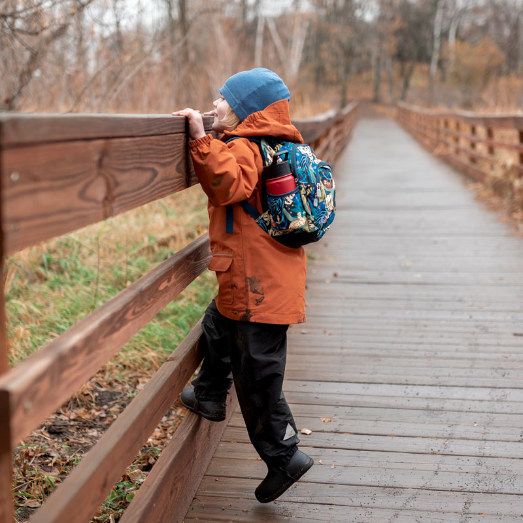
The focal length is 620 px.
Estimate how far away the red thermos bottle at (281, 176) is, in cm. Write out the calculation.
Edge pixels: (275, 153), (286, 194)
Physical span: about 14.7 cm
Span in pixels = sqrt((286 - 275)^2 + (194 - 153)^2) = 42 px
Depth = focal length * physical span / span in pixels = 620 * 14.7 / 42 = 217.0 cm
